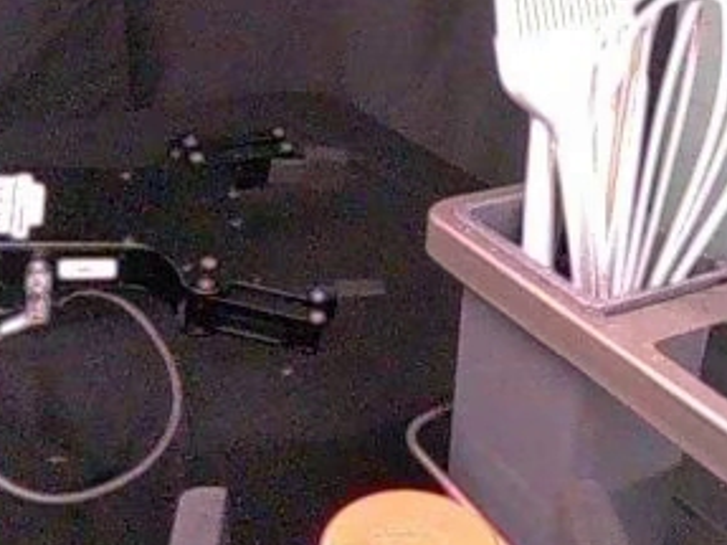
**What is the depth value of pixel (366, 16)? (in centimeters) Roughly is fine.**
roughly 87cm

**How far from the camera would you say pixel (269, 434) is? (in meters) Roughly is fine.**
roughly 0.46m

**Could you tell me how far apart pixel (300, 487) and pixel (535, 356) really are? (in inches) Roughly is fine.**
roughly 7in

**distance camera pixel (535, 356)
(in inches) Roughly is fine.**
roughly 11in

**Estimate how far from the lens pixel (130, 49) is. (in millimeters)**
roughly 799mm

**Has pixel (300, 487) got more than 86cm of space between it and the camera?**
no

